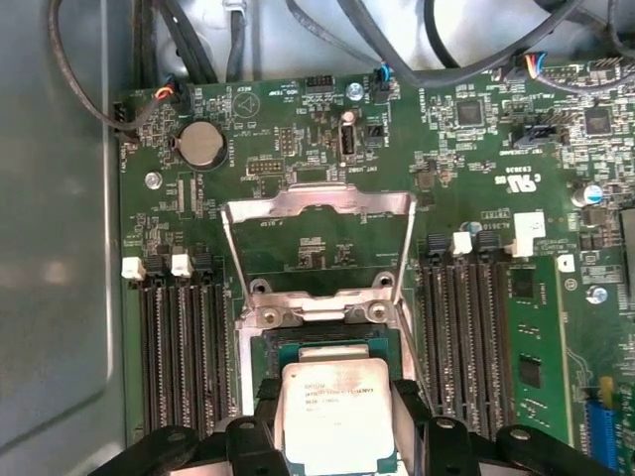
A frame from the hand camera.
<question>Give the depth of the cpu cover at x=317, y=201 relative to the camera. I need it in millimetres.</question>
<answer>176</answer>
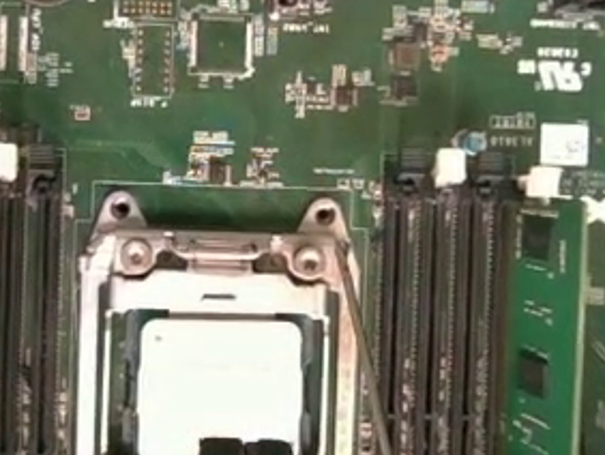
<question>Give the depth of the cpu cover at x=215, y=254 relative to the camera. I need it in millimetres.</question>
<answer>228</answer>
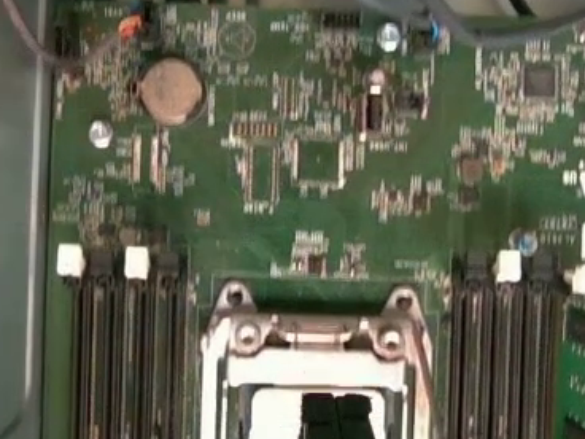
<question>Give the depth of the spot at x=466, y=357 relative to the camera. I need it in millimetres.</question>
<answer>209</answer>
